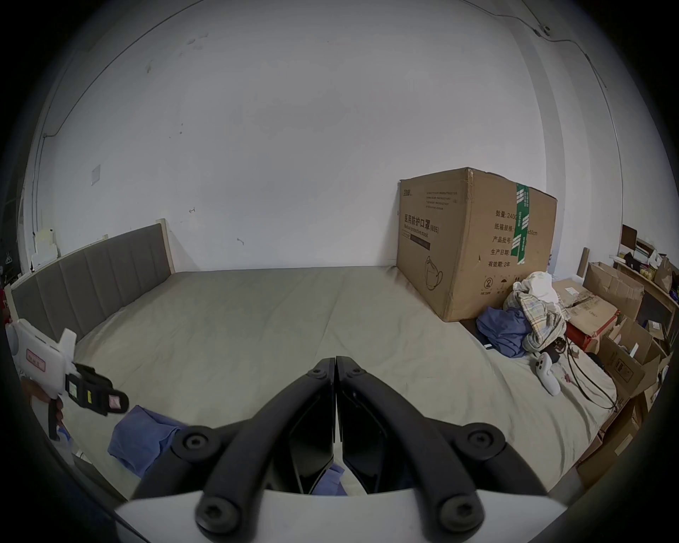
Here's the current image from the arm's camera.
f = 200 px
[request] How far from the point at (306, 134) is the point at (266, 291)?
a: 84.0 cm
b: 57.9 cm
[reply] a: 84.0 cm
[request] What's the range from the camera to the point at (236, 186)?
a: 185.5 cm
b: 98.4 cm
[reply] b: 98.4 cm
[request] How far off is the point at (301, 214) from whoever took this picture?
a: 220.8 cm
b: 106.5 cm
c: 153.4 cm
d: 317.8 cm
[reply] b: 106.5 cm
[request] which one is more distant the point at (239, 365) or the point at (180, 244)
a: the point at (239, 365)
b: the point at (180, 244)
[reply] b: the point at (180, 244)
